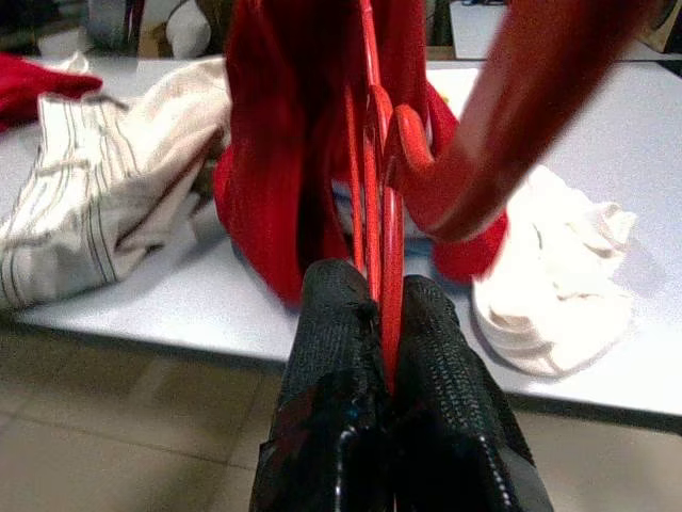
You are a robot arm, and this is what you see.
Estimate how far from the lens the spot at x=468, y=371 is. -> Roughly 0.062 m.
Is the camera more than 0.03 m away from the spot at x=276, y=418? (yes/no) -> Yes.
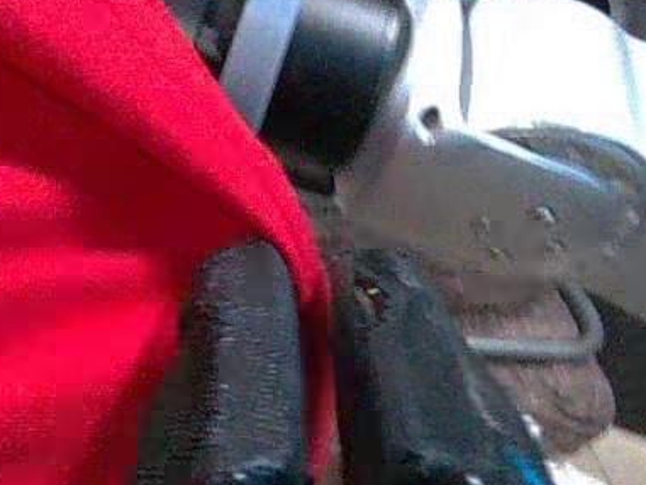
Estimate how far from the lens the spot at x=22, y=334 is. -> Roughly 0.097 m.
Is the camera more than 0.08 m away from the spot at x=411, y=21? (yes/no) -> Yes.
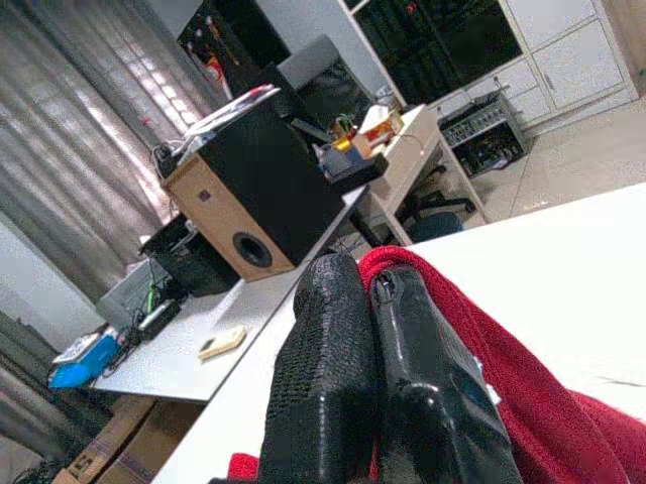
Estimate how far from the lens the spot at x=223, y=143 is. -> Roughly 0.874 m.
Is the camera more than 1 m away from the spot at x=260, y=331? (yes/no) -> No.
